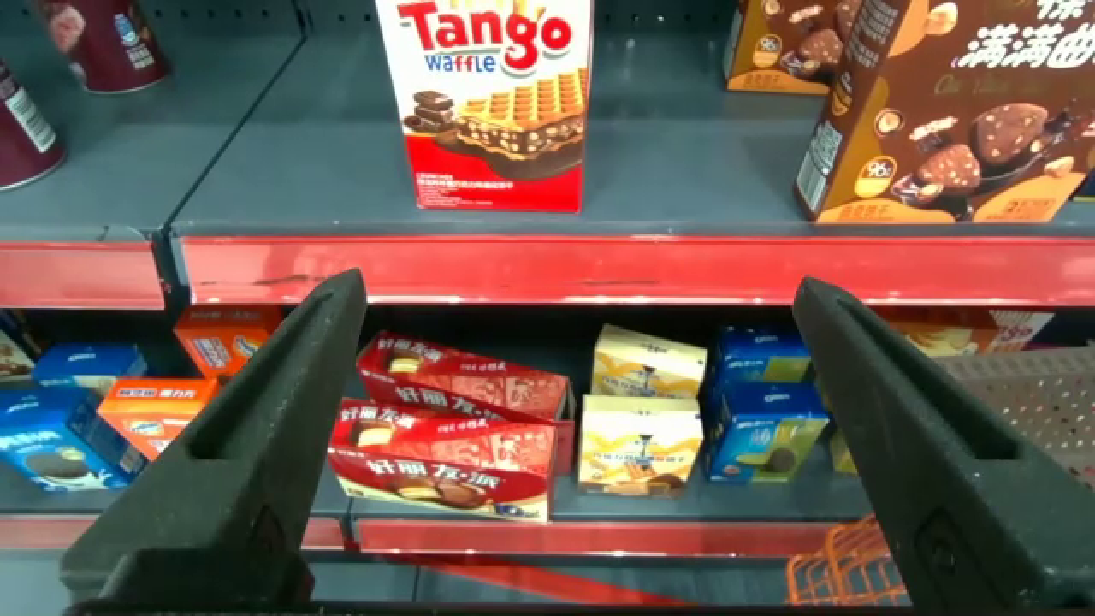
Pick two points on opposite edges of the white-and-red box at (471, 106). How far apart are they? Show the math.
Physical span ≈ 10.9 cm
Endpoints: (397, 106), (587, 106)
Apparent span = 587 - 397 = 190 px
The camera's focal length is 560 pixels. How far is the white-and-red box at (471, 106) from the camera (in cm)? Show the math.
Distance from the camera = focal length * physical span / apparent span = 560 * 10.9 / 190 = 32.1 cm
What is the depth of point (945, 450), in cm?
7.7
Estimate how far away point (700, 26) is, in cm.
57.2
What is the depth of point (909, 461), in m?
0.084
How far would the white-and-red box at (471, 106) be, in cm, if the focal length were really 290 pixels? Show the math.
Distance from the camera = focal length * physical span / apparent span = 290 * 10.9 / 190 = 16.6 cm
